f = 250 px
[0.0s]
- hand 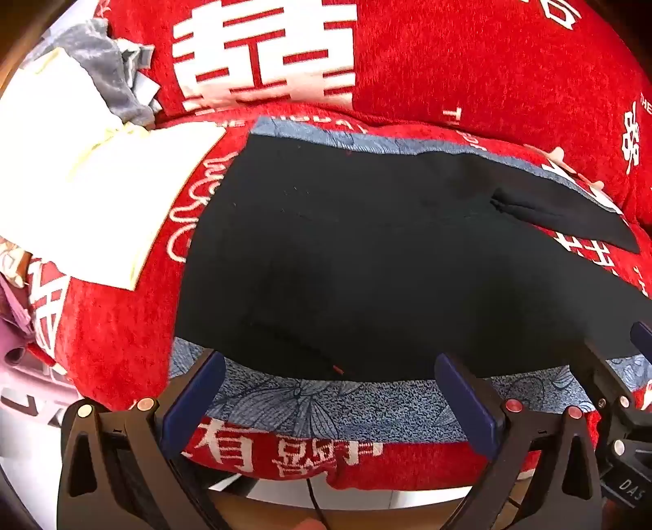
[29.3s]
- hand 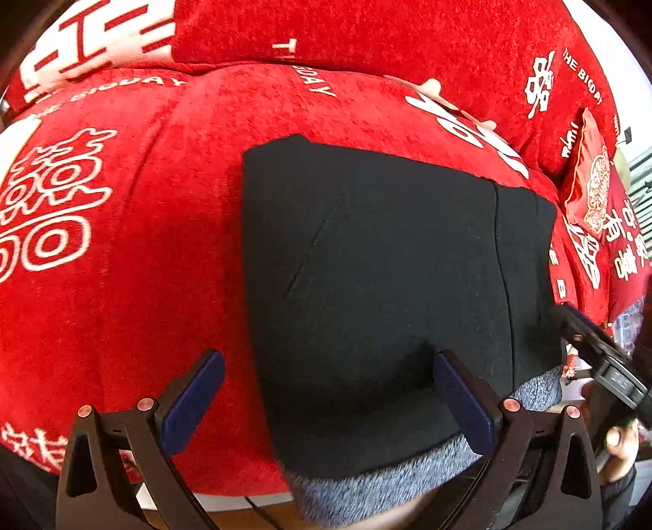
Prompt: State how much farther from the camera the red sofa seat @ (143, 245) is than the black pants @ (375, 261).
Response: 0.020 m.

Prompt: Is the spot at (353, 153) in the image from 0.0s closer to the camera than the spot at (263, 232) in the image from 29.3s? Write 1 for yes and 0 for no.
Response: 0

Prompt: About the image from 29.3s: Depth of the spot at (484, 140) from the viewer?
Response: 0.399 m.

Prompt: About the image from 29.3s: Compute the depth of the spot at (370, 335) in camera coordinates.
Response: 0.114 m.

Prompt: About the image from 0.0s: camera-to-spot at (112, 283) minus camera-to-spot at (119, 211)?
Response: -0.038 m.

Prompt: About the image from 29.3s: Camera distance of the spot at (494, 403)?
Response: 0.065 m.

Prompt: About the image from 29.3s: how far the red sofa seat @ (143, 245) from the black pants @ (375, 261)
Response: 0.156 m.

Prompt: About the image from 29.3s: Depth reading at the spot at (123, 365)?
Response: 0.111 m.

